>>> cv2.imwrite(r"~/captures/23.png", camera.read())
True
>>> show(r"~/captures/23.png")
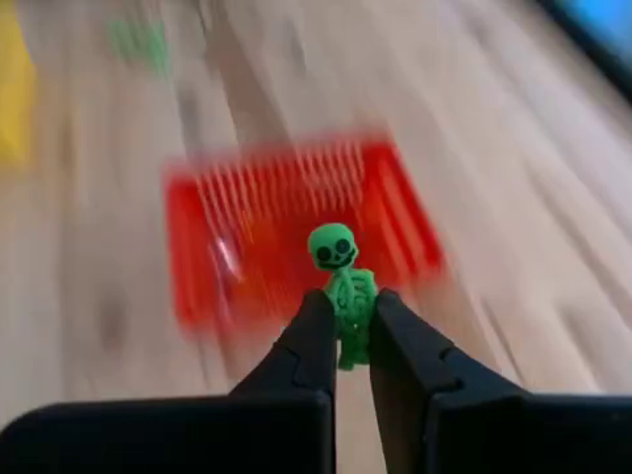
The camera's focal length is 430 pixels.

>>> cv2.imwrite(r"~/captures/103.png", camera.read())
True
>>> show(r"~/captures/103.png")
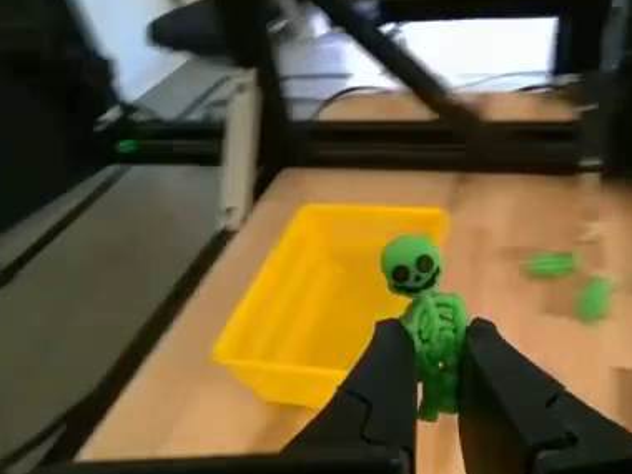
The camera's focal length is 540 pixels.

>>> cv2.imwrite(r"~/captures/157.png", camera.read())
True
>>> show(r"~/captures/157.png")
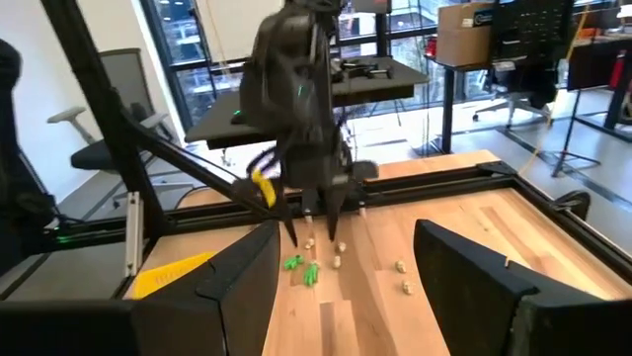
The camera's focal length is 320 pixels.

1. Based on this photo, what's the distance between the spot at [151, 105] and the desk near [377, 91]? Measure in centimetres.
Taking depth into account, the spot at [151, 105] and the desk near [377, 91] are 186.9 cm apart.
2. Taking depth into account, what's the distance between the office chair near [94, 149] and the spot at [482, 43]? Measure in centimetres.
The segment joining the office chair near [94, 149] and the spot at [482, 43] has a length of 270.1 cm.
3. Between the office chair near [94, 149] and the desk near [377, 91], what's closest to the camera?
In the comparison between the office chair near [94, 149] and the desk near [377, 91], the closer to the camera is the desk.
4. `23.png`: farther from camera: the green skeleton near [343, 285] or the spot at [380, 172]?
Of the green skeleton near [343, 285] and the spot at [380, 172], the one farther from the camera is the spot at [380, 172].
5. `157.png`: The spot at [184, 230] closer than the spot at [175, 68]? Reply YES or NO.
YES
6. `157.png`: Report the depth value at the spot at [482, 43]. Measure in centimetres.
The image puts the spot at [482, 43] at a depth of 204.1 cm.
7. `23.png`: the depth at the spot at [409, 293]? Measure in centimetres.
Along the camera's viewing axis, the spot at [409, 293] is 29.5 cm out.
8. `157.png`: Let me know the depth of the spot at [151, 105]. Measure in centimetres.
The depth of the spot at [151, 105] is 222.7 cm.
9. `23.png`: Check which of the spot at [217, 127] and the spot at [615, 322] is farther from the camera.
Of the spot at [217, 127] and the spot at [615, 322], the one sitting further away is the spot at [217, 127].
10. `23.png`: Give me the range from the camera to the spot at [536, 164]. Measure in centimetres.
The camera is separated from the spot at [536, 164] by 36.4 cm.
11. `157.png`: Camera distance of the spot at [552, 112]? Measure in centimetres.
Relative to the camera, the spot at [552, 112] sits at a depth of 290.2 cm.
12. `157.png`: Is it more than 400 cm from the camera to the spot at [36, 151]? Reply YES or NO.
NO
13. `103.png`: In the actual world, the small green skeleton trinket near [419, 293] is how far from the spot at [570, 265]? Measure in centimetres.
The spot at [570, 265] lies at a distance from the small green skeleton trinket near [419, 293] of about 32.7 cm.
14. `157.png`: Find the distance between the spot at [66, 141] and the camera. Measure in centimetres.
The distance between the lens and the spot at [66, 141] is 261.0 cm.
